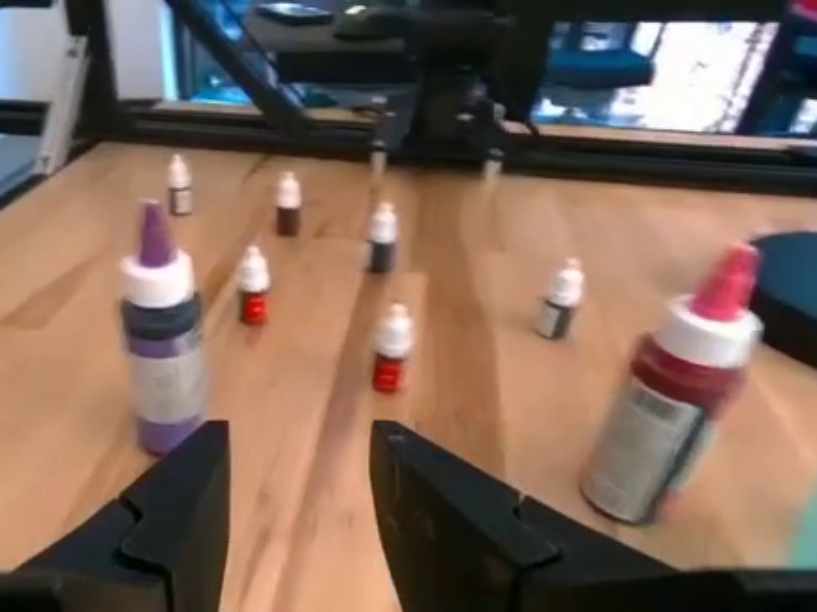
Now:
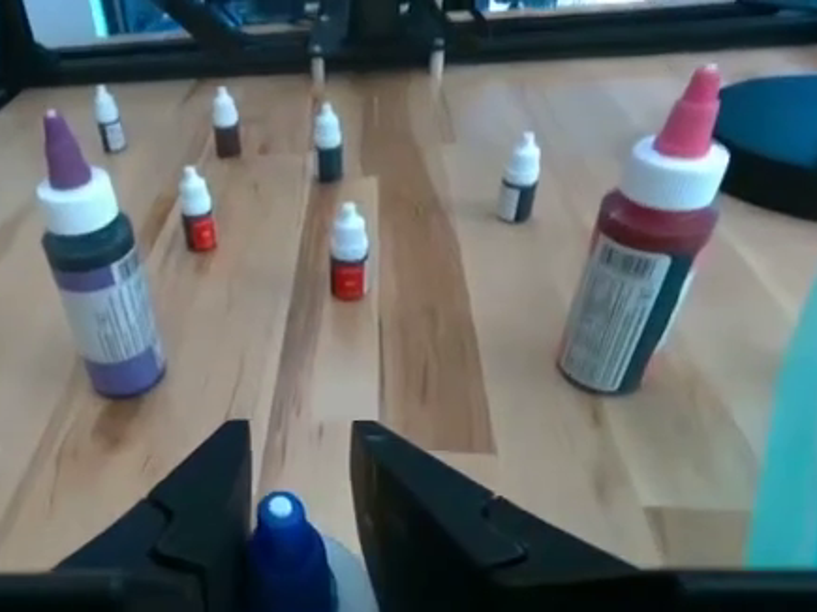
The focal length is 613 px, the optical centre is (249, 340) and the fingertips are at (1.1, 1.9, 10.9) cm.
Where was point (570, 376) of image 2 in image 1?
[590, 499]
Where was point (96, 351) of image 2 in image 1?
[150, 411]
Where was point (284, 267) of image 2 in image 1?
[328, 351]
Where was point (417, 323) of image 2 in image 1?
[448, 425]
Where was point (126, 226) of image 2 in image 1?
[197, 304]
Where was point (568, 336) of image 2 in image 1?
[592, 461]
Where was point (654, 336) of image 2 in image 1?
[676, 477]
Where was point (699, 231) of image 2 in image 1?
[728, 388]
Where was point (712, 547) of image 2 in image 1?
out of view
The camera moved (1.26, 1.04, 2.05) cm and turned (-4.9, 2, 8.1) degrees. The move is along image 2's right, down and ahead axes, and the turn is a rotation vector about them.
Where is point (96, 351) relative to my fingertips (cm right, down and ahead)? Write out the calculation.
Match in image 1: (150, 411)
Lens distortion: small
With the camera's turn undone = (150, 411) rotated by (4.9, -2, -8.1) degrees = (136, 373)
Parallax in x = 136 - 96 = 40 px
Pixels from centre = 136 - 249 = -113 px
Depth = (focal length × move right - pixels from centre × move ahead) / parallax = (613 × 1.26 - (-113) × 2.05) / 40 = (772.38 - (-231.65)) / 40 = 1004.03 / 40 = 25.1 cm
Right of the camera = (x - centre x) × depth / focal length = (96 - 249) × 25.1 / 613 = -6.3 cm
Down from the camera = (y - centre y) × depth / focal length = (351 - 340) × 25.1 / 613 = 0.5 cm
From the fingertips = (right, down, depth) - fingertips = (-6.3, 0.5, 25.1) - (1.1, 1.9, 10.9) = (-7.4, -1.4, 14.2) cm
Would closing now pinch that exact spot? no
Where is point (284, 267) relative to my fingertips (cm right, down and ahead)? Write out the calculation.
Match in image 1: (328, 351)
Lens distortion: small
With the camera's turn undone = (328, 351) rotated by (4.9, -2, -8.1) degrees = (304, 289)
Parallax in y = 289 - 267 = 22 px
Pixels from centre = 289 - 340 = -51 px
Depth = (focal length × move down - pixels from centre × move ahead) / parallax = (613 × 1.04 - (-51) × 2.05) / 22 = (637.52 - (-104.55)) / 22 = 742.07 / 22 = 33.7 cm
Right of the camera = (x - centre x) × depth / focal length = (284 - 249) × 33.7 / 613 = 1.9 cm
Down from the camera = (y - centre y) × depth / focal length = (267 - 340) × 33.7 / 613 = -4.0 cm
From the fingertips = (right, down, depth) - fingertips = (1.9, -4.0, 33.7) - (1.1, 1.9, 10.9) = (0.8, -5.9, 22.8) cm
Would closing now pinch that exact spot? no
